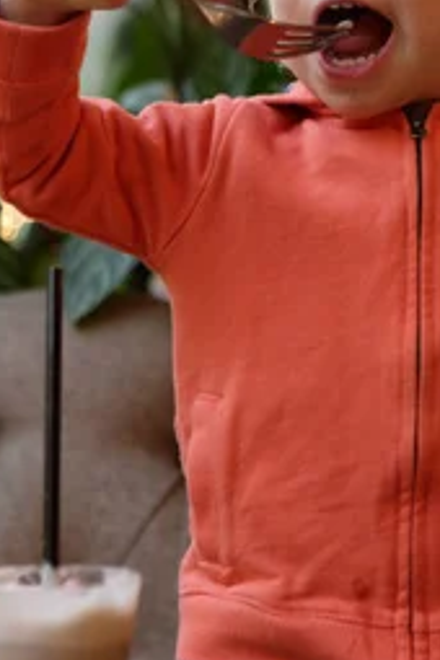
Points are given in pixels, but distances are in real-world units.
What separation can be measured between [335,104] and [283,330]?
188mm

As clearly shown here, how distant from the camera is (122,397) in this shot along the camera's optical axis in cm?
202

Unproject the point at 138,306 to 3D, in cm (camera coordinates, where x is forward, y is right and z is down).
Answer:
(207, -8, -2)

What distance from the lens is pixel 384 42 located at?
5.17 feet

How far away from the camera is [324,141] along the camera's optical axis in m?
1.60

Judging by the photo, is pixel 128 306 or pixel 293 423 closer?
pixel 293 423

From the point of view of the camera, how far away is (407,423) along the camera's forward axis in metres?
1.49

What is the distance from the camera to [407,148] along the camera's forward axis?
157 cm

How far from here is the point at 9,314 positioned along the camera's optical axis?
209 cm

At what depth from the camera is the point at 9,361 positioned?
80.7 inches

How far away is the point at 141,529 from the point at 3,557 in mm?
137

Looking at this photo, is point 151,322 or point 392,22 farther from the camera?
point 151,322

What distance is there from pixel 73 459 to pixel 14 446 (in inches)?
2.5

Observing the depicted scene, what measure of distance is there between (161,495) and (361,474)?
1.78 ft

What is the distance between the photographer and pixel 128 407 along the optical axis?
2.02m

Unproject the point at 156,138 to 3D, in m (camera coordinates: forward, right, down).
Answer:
(1.60, -0.05, -0.15)

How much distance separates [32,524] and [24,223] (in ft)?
1.50

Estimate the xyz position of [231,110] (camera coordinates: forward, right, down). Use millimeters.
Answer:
(1630, 9, -177)

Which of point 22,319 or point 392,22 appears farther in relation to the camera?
point 22,319

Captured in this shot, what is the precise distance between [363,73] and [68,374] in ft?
1.93

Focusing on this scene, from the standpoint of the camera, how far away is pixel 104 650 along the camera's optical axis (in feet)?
3.61
